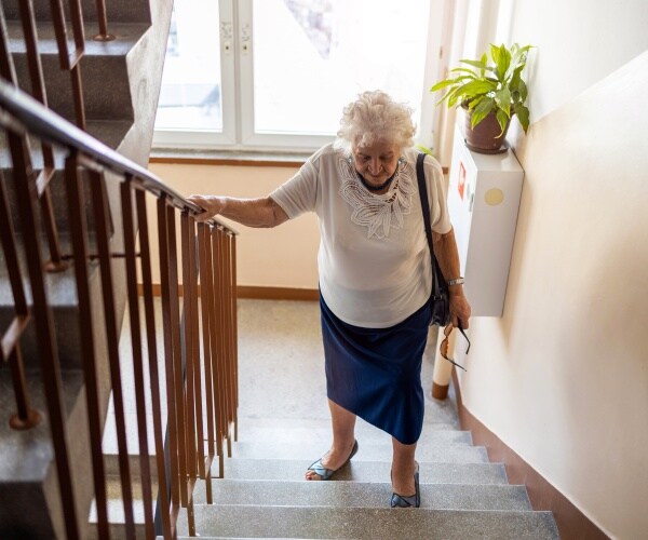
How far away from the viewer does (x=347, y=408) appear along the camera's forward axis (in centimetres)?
266

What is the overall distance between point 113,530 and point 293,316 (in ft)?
7.66

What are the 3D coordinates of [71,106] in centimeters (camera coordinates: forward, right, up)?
(186, -65, 42)

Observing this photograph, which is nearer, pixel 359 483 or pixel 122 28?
pixel 122 28

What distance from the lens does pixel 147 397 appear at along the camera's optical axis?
11.0ft

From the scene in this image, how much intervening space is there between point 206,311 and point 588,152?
4.05 ft

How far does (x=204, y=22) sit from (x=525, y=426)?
2853 mm

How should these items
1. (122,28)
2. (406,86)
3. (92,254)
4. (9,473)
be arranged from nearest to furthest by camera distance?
(9,473)
(92,254)
(122,28)
(406,86)

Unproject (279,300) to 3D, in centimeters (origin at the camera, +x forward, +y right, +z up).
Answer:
(477, -30, -20)

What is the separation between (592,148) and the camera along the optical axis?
6.77 ft

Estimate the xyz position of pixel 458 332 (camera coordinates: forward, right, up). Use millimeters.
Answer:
(3830, 718, -331)

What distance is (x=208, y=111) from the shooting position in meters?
4.39

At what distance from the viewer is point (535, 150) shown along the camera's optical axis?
2.60m

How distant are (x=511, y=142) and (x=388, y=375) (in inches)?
44.4

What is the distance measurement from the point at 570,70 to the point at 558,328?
816mm

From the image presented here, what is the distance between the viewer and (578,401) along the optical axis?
2146 millimetres

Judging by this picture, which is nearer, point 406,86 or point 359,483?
point 359,483

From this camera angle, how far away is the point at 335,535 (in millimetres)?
2316

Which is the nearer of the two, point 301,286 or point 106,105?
point 106,105

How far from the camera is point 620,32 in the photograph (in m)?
1.88

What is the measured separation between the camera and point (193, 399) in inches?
82.6

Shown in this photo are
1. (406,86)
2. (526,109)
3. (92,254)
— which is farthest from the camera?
(406,86)

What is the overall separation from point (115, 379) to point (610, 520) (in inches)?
53.8
